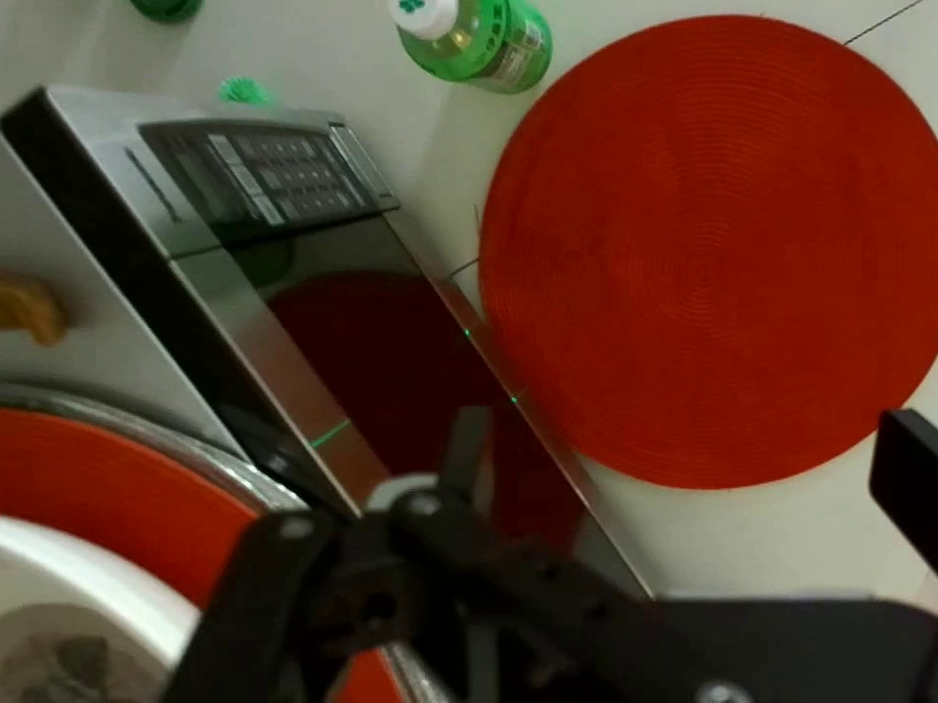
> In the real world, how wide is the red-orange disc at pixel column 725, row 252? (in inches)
14.1 inches.
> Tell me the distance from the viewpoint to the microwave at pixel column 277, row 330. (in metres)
0.351 metres.
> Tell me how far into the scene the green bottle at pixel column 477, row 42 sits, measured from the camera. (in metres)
0.389 metres.
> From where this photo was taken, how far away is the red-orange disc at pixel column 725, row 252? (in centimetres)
55.8 centimetres.
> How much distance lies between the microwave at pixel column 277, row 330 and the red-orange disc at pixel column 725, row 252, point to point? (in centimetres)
34.6 centimetres.
